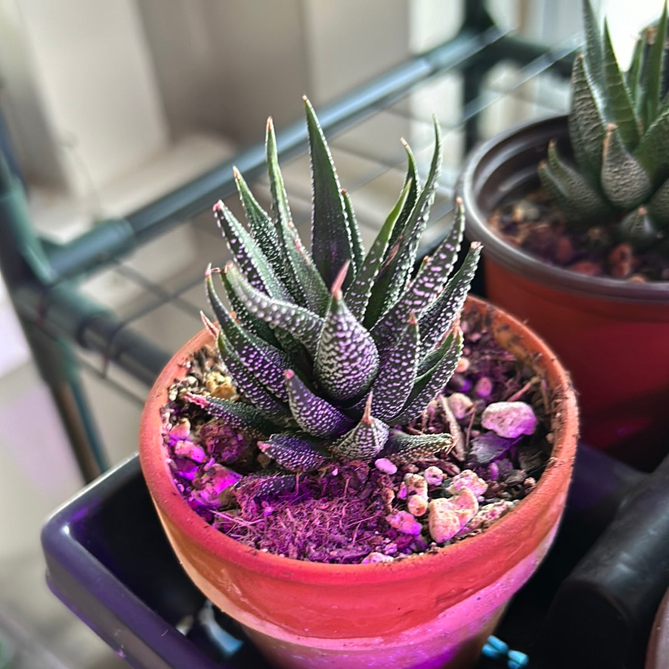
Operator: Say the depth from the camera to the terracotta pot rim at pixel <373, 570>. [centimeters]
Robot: 22.5cm from the camera.
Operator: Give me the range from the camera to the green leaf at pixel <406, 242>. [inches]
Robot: The camera is 9.3in from the green leaf at pixel <406, 242>.
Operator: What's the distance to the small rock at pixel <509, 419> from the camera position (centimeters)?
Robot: Depth: 26.0cm.
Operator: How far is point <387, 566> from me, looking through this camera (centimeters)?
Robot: About 22.6cm.
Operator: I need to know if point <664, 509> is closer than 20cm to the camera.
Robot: no
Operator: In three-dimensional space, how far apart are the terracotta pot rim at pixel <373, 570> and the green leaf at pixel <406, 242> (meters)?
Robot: My estimate is 0.065m.
